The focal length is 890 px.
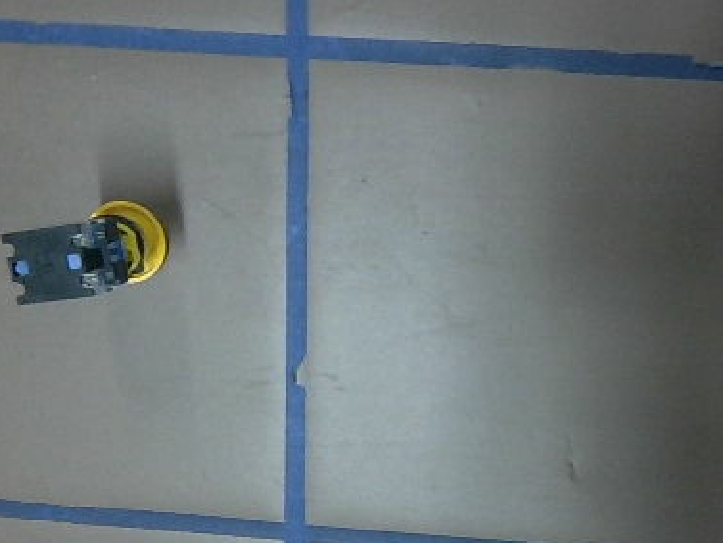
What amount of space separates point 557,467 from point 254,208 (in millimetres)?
194

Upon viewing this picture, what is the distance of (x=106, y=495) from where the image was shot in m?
0.469

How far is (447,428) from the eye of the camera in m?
0.434

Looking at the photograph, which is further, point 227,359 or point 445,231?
point 227,359

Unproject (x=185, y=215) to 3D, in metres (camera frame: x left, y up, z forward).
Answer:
(0.083, 0.026, 0.437)

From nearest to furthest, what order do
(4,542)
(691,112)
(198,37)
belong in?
(691,112), (198,37), (4,542)

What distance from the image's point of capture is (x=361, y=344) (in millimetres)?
434

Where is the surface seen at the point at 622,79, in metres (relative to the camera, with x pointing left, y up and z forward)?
(-0.116, 0.086, 0.395)

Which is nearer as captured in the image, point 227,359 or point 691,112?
point 691,112

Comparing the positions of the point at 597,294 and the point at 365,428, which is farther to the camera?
the point at 365,428

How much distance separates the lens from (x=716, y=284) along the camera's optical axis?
0.402 metres

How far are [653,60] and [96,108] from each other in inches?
10.06

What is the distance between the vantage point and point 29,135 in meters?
0.443

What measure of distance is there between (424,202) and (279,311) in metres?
0.089

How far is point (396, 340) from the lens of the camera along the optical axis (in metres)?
0.431

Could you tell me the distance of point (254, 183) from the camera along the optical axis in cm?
42.9

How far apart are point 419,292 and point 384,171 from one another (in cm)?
5.9

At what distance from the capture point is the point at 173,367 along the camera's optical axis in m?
0.451

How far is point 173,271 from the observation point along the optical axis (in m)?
0.443

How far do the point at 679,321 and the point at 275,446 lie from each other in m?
0.208

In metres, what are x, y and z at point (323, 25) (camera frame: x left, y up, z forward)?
(0.016, 0.110, 0.413)

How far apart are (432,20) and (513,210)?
92 millimetres

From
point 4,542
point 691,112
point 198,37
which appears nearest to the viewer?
point 691,112
